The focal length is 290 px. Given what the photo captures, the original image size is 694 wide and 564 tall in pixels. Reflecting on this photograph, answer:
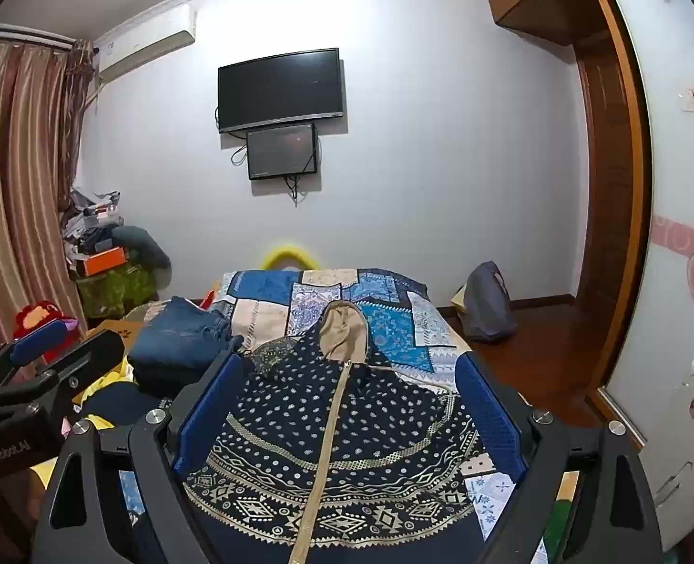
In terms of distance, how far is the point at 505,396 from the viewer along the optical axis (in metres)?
0.090

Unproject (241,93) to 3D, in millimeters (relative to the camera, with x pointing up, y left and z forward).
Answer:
(1048, 586, 1315)

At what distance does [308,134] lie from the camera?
141.1 centimetres

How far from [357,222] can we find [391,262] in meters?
0.316

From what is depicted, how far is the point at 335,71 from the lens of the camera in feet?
4.221

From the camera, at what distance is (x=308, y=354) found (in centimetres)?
62.4

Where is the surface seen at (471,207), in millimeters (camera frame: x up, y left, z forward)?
(448, -750, 1619)

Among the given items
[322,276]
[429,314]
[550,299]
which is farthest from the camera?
[550,299]

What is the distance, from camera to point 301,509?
250 mm

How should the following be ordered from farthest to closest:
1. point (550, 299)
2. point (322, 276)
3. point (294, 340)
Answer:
point (550, 299)
point (322, 276)
point (294, 340)

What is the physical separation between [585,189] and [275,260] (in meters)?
2.195

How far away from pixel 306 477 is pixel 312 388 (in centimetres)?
21.6

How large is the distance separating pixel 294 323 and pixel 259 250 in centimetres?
97.0

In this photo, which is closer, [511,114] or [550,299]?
[511,114]

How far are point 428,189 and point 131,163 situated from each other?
6.399 feet

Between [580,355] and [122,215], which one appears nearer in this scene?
[580,355]

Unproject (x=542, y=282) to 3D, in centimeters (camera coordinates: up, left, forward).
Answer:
(-0.5, -141.8, 179.3)

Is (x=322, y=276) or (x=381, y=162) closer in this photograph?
(x=322, y=276)

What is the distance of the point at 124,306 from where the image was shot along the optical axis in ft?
4.482

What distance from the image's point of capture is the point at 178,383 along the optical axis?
53.3cm

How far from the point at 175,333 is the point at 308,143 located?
1.204m

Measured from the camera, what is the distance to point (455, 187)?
158.0 centimetres

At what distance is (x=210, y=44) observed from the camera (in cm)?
123.6
